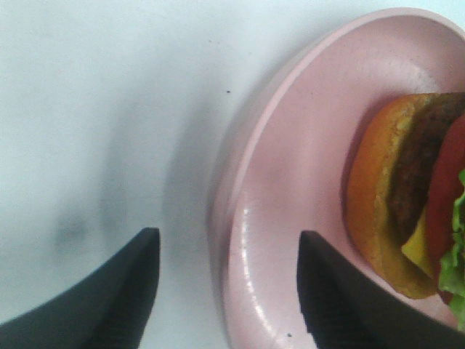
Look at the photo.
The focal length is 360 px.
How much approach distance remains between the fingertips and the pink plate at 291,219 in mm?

41

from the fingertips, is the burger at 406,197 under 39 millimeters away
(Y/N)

N.

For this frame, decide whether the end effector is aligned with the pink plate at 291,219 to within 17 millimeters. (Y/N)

N.

